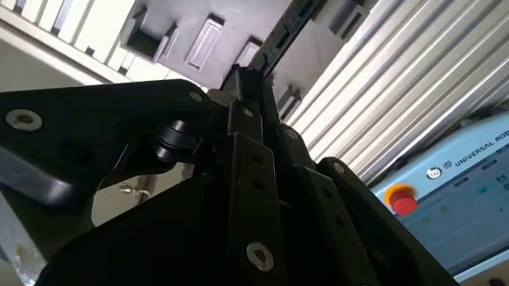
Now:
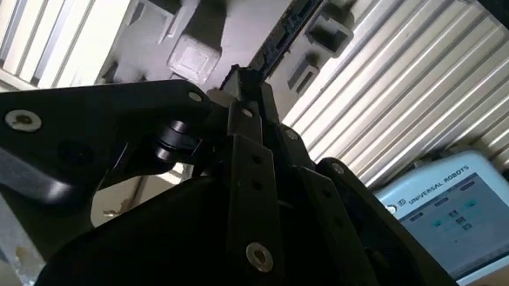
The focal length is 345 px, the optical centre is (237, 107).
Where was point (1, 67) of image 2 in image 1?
[19, 14]
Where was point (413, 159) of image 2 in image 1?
[460, 118]
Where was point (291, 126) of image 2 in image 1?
[331, 81]
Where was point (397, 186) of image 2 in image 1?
[442, 147]
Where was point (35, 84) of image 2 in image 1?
[55, 34]
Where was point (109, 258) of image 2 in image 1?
on the gripper
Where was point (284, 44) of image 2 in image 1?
moved
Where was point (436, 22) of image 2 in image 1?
out of view
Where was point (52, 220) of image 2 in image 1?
on the gripper
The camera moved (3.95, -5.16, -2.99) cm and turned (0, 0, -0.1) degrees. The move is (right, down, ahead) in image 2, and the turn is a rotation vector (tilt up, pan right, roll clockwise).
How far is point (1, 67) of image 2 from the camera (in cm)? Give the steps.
Match in image 1: (19, 14)
Lens distortion: small
With the camera's turn undone = (19, 14) rotated by (0, 0, 0.1) degrees = (19, 14)
Parallax in y = 14 - 67 = -53 px
Pixels from centre = 14 - 107 = -93 px
Depth = (focal length × move down - pixels from centre × move ahead) / parallax = (345 × (-5.16) - (-93) × (-2.99)) / (-53) = (-1780.2 - 278.07) / (-53) = -2058.27 / (-53) = 38.8 cm
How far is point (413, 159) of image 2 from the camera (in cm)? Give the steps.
Match in image 1: (460, 118)
Lens distortion: small
With the camera's turn undone = (460, 118) rotated by (0, 0, 0.1) degrees = (460, 118)
Parallax in x = 460 - 413 = 47 px
Pixels from centre = 460 - 237 = 223 px
Depth = (focal length × move right - pixels from centre × move ahead) / parallax = (345 × 3.95 - 223 × (-2.99)) / 47 = (1362.75 - (-666.77)) / 47 = 2029.52 / 47 = 43.2 cm
